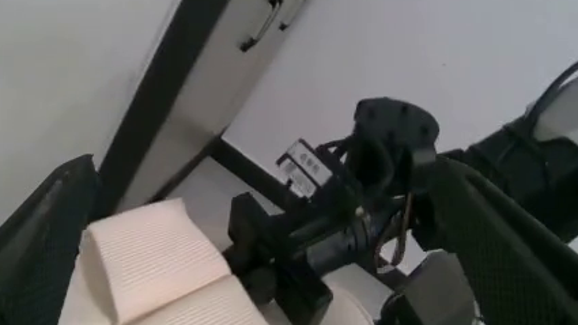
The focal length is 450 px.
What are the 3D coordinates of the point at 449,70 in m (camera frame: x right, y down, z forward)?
(0.404, -0.235, 1.211)

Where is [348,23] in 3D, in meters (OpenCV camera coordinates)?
(0.149, -0.360, 1.202)

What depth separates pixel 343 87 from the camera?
1273mm

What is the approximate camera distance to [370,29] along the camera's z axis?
3.938ft

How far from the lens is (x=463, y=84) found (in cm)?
121.9

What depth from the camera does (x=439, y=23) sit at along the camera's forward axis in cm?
117.0

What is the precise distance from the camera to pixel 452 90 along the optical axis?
123.1 centimetres

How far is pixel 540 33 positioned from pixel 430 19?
25.0 cm

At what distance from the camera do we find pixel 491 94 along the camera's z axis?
121.9 centimetres

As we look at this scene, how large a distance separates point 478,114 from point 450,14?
0.896ft

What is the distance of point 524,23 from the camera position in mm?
1142

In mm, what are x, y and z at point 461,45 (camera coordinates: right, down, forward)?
(423, -290, 1183)

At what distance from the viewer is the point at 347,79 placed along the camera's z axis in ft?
4.139

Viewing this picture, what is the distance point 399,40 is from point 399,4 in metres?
0.086

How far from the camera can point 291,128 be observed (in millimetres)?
1343
